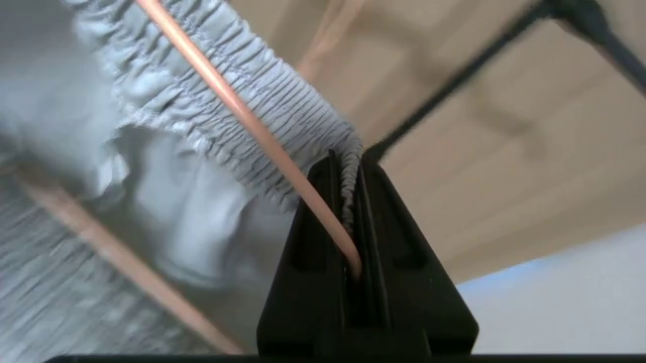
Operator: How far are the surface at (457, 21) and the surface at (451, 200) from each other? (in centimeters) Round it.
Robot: around 55 centimeters
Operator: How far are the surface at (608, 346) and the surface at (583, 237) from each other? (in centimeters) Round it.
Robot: around 25 centimeters
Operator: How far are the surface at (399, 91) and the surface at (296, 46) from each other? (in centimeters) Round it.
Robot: around 24 centimeters
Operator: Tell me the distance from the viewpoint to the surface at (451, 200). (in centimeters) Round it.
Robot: around 100 centimeters
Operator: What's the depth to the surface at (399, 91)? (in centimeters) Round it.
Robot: around 73 centimeters
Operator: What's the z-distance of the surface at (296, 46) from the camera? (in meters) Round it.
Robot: around 0.68 meters
